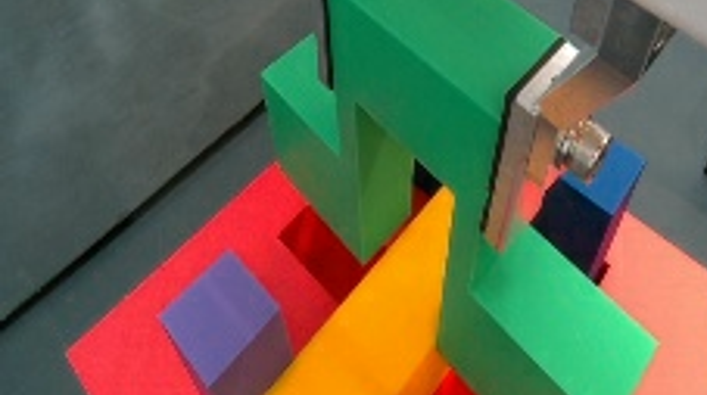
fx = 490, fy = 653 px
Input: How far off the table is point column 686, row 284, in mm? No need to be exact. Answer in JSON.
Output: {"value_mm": 53}
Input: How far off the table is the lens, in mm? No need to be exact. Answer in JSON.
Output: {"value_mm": 249}
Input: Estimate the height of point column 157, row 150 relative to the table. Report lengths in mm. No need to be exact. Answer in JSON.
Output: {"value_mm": 20}
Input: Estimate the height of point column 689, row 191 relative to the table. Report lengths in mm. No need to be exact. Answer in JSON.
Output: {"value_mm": 0}
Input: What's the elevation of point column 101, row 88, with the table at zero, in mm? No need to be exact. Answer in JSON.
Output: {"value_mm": 53}
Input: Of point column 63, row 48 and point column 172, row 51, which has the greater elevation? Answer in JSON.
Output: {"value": "point column 63, row 48"}
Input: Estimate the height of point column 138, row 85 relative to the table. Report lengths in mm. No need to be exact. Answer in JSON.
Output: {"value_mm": 46}
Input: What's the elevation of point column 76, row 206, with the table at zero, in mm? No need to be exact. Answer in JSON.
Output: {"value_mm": 22}
